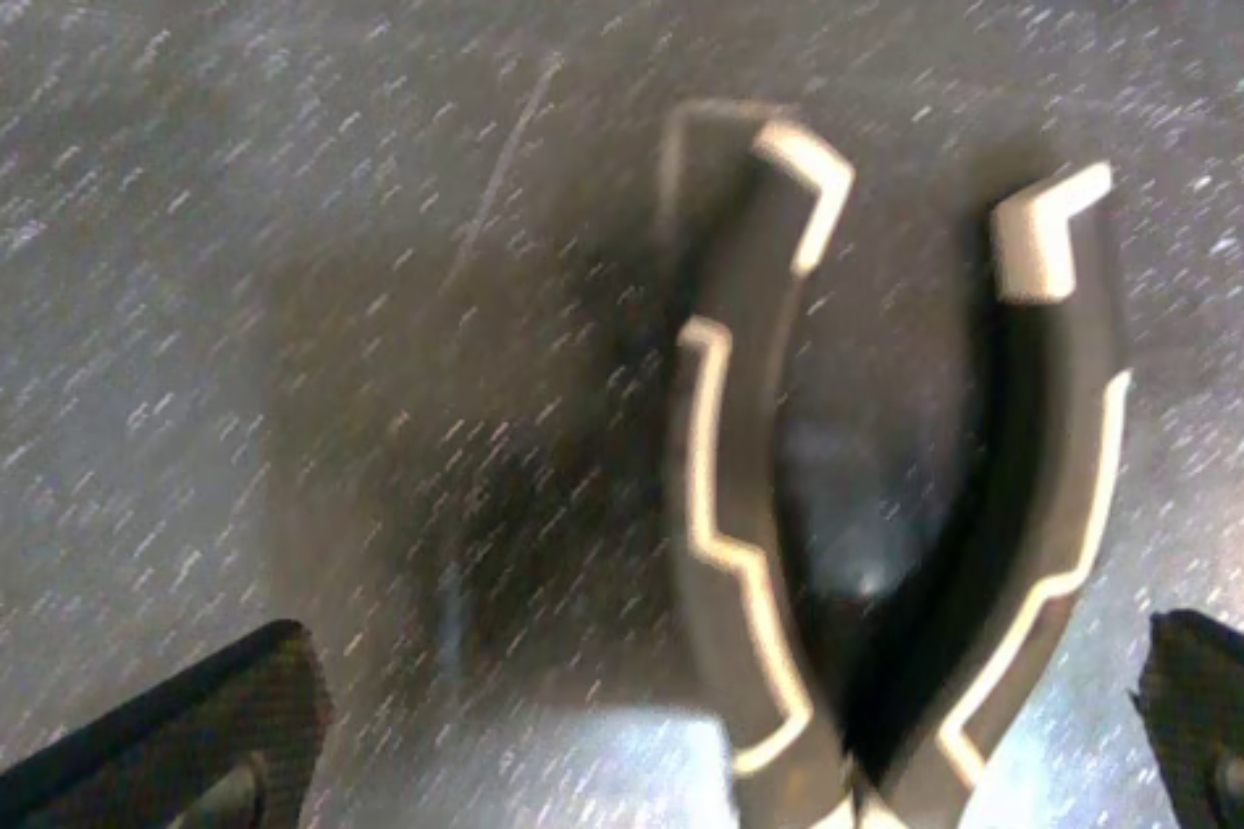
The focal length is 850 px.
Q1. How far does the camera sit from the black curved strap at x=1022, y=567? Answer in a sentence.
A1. The black curved strap at x=1022, y=567 lies at roughly 0.106m from the camera.

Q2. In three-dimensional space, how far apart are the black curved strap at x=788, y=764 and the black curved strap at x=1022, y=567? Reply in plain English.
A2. Straight-line distance, the black curved strap at x=788, y=764 to the black curved strap at x=1022, y=567: 0.038m.

